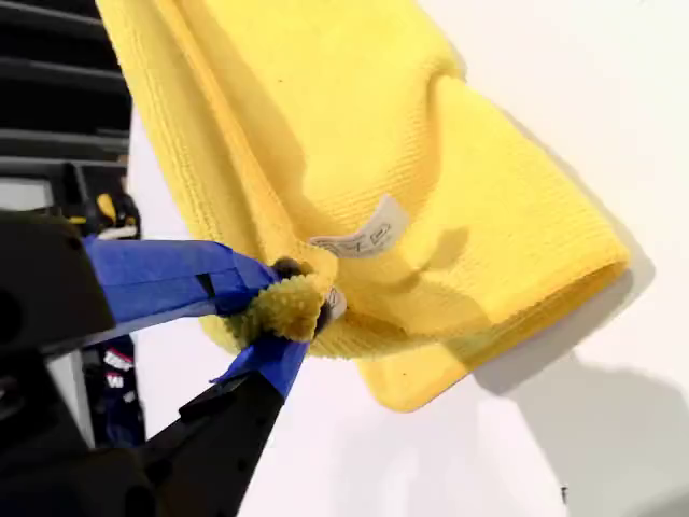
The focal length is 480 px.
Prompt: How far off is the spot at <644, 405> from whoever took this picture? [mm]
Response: 147

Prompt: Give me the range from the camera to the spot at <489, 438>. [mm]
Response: 188

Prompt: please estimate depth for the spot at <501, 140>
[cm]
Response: 16.9

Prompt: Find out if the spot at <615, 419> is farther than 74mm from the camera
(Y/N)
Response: Y

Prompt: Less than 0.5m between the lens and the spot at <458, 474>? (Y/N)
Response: Y

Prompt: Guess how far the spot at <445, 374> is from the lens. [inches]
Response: 7.9

